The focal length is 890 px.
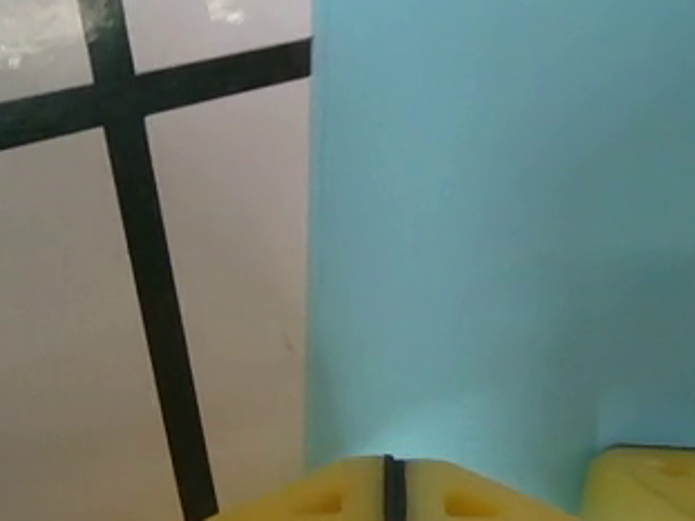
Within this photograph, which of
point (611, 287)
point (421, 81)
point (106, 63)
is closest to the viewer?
point (106, 63)

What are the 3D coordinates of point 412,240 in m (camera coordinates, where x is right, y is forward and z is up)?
(0.008, 0.105, 0.002)

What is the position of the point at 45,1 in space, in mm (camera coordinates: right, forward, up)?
(-25, 74, 22)

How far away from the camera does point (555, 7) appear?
0.109m

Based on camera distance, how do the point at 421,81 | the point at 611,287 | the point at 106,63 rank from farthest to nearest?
the point at 611,287 > the point at 421,81 > the point at 106,63

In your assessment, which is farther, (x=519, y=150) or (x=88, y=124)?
(x=519, y=150)

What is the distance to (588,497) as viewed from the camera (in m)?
0.119

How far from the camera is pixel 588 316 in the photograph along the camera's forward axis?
12.1cm

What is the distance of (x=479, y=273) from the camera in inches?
4.38

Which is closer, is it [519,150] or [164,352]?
[164,352]

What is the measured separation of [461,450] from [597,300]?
0.028m

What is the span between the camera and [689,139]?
0.402ft

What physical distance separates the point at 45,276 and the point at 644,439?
0.088 metres

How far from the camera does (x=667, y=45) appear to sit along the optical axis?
0.390ft

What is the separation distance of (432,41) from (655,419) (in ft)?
0.216

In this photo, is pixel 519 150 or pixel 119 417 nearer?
pixel 119 417

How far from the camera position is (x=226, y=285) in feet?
0.299

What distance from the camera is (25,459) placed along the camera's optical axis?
8.3 centimetres

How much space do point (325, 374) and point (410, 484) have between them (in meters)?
0.020

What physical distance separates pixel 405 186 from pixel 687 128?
4.7 cm

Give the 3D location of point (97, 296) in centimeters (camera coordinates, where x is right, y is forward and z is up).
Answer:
(-2.3, 8.3, -0.3)

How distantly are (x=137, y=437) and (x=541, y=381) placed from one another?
0.183 feet

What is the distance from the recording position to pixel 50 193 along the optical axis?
0.256ft
